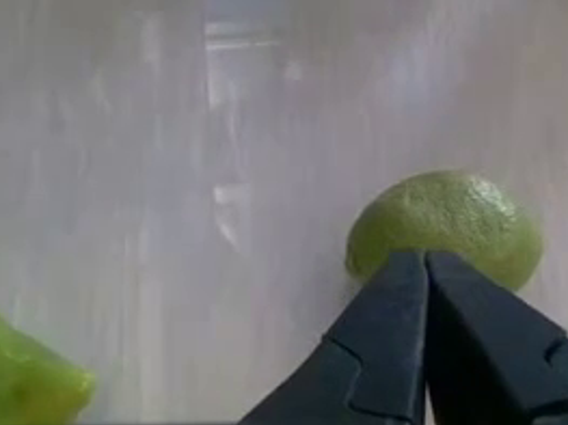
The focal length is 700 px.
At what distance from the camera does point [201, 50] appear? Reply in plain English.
That's 29.2 centimetres.
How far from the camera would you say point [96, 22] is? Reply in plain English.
Looks like 30.1 centimetres.
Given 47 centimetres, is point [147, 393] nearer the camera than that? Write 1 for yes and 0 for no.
1
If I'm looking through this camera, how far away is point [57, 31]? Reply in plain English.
Point [57, 31] sits about 30.0 centimetres away.
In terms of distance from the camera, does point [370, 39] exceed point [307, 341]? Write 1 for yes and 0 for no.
1
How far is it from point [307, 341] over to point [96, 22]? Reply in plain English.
Straight line: 16.8 centimetres.
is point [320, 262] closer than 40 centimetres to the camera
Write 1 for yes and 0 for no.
1
